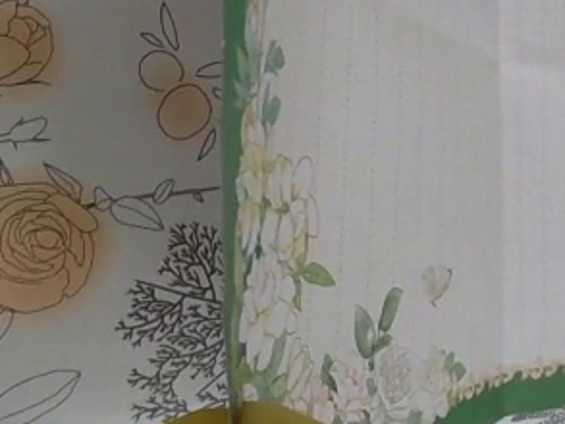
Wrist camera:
1. What is the distance between the letter @ x=500, y=72 and pixel x=313, y=315, measured point to point? I need it in meters. Tell me briefly.
It comes to 0.080 m.
2. need distance pixel x=550, y=234 to pixel x=405, y=76
I need it in meters. Tell me briefly.
Just about 0.063 m.
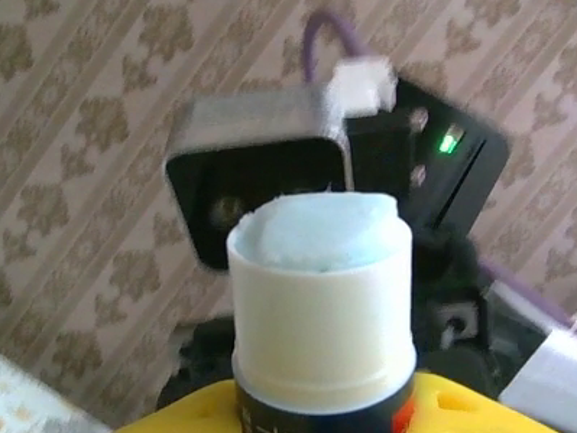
3. What is the distance between pixel x=443, y=184 and the glue stick @ x=317, y=293, measured point to point? I need it in meters. Tell me briefly.
It comes to 0.169 m.
4. need distance pixel x=447, y=31 to pixel x=91, y=132
I need it in meters. Tell me briefly.
Just about 0.450 m.
